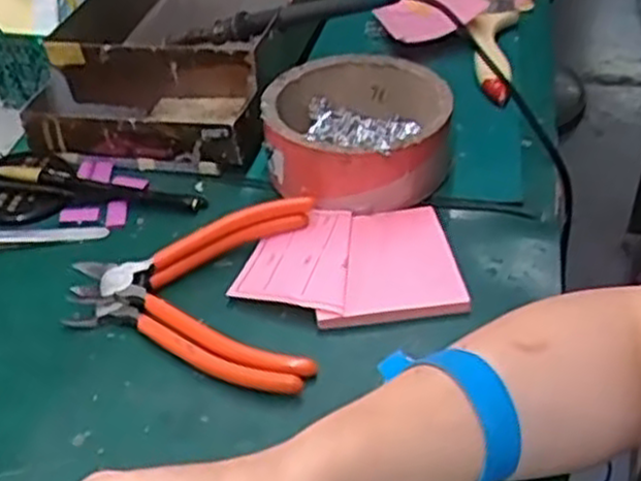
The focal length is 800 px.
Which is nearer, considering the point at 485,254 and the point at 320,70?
the point at 485,254

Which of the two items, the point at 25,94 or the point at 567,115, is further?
the point at 567,115

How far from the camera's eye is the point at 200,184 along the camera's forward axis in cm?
53.8

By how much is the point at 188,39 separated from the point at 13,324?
26.4cm

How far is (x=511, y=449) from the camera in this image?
333 millimetres

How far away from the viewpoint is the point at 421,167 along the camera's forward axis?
49.9 cm

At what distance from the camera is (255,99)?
0.533 m

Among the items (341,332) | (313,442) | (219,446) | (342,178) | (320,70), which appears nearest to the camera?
(313,442)

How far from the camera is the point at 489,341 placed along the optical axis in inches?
13.85

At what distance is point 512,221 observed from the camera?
50.9 cm

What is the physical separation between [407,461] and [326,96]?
1.057 ft

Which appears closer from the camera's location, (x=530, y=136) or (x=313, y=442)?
(x=313, y=442)

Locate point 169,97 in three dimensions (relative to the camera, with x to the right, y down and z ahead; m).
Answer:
(-0.107, -0.101, 0.564)

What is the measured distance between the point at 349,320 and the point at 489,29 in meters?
0.330

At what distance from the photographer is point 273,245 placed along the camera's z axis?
1.608ft

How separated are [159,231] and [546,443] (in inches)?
10.97

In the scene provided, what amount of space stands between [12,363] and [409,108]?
0.315 m

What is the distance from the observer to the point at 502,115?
593mm

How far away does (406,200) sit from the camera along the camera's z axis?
51.2 cm

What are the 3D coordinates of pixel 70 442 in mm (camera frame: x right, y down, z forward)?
(-124, 100, 396)

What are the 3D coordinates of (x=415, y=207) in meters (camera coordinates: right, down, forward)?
(0.060, -0.021, 0.508)

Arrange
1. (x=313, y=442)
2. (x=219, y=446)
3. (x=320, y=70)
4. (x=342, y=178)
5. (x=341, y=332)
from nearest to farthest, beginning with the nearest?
(x=313, y=442) < (x=219, y=446) < (x=341, y=332) < (x=342, y=178) < (x=320, y=70)

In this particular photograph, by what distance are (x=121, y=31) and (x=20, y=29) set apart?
8.9 cm
